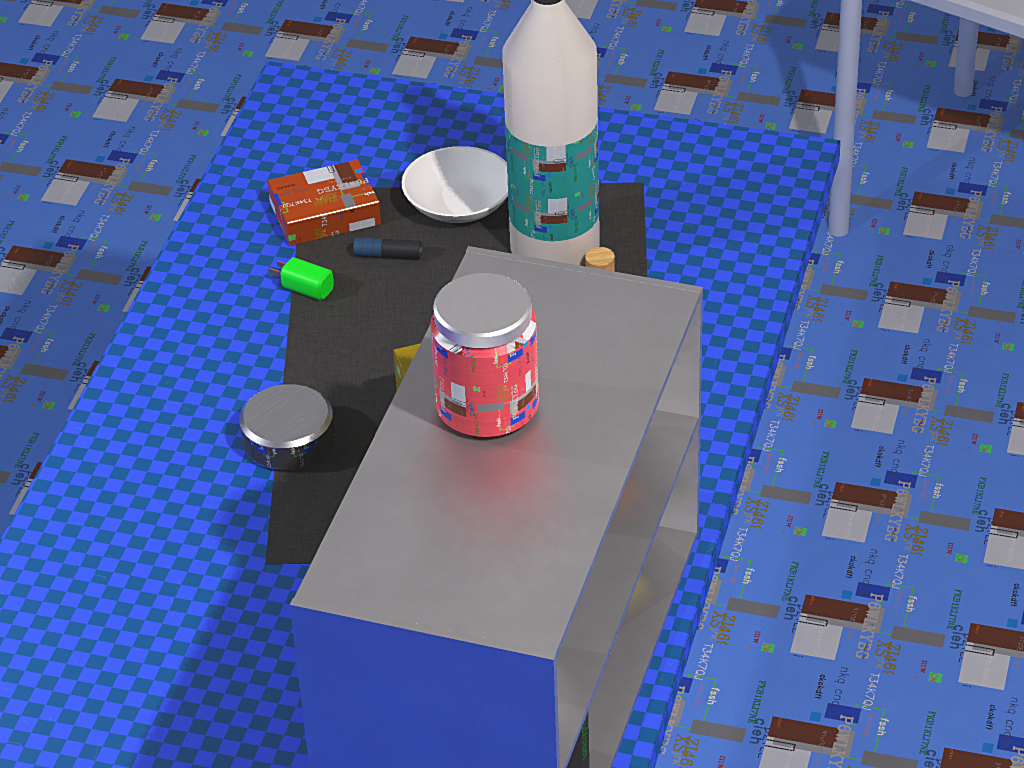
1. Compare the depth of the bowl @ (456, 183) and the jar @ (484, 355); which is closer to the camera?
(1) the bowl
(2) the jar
2
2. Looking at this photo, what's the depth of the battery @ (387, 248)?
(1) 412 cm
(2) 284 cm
2
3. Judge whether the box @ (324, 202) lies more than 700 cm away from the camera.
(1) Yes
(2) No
2
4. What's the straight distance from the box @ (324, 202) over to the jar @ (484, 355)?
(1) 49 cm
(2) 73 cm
2
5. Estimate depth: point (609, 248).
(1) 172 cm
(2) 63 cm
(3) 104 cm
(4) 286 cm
4
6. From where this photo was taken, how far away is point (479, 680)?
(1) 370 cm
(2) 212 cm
2
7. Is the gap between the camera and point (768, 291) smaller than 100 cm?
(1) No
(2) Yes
1
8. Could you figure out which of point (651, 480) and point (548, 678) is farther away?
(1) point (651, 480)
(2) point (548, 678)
1
